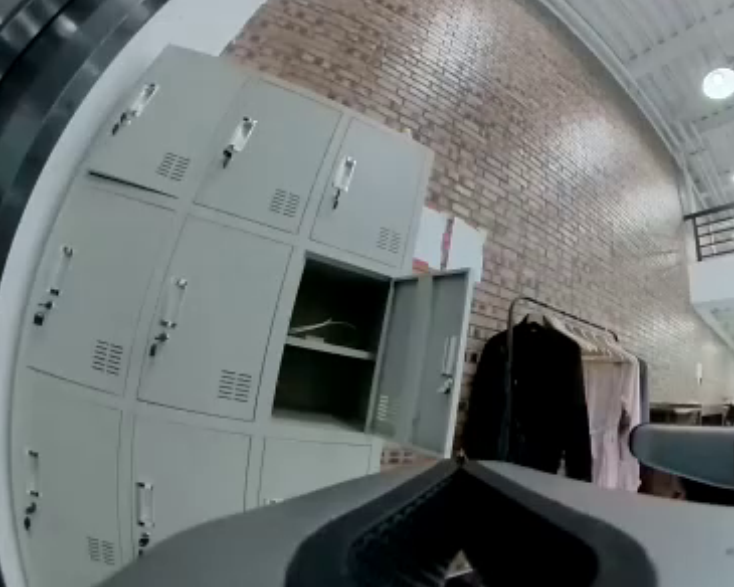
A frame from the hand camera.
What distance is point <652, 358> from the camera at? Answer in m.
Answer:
2.096m
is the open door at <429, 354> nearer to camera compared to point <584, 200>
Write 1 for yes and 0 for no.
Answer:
1
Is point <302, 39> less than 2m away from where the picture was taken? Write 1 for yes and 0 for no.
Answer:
1
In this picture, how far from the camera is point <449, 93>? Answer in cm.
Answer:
165.7cm
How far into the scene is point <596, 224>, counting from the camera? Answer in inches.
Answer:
78.5in
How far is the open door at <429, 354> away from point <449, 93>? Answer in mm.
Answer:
1739mm
